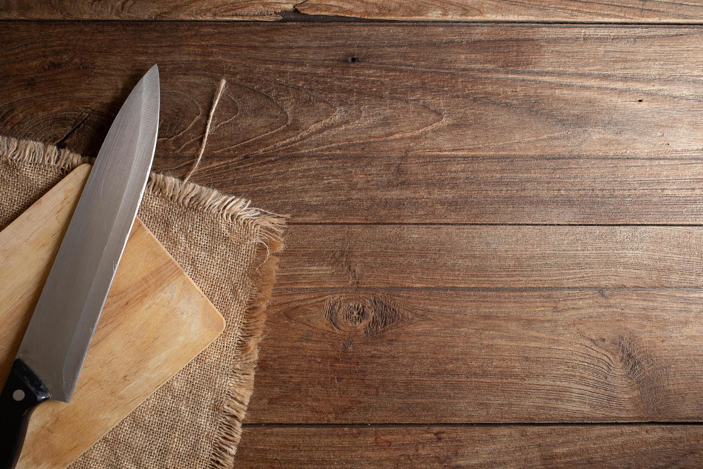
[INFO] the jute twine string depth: 38.0 centimeters
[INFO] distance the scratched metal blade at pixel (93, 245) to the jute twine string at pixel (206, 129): 10.1 centimeters
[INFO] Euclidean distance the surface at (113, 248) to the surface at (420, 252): 18.7 centimeters
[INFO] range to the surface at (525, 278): 38.5 centimeters
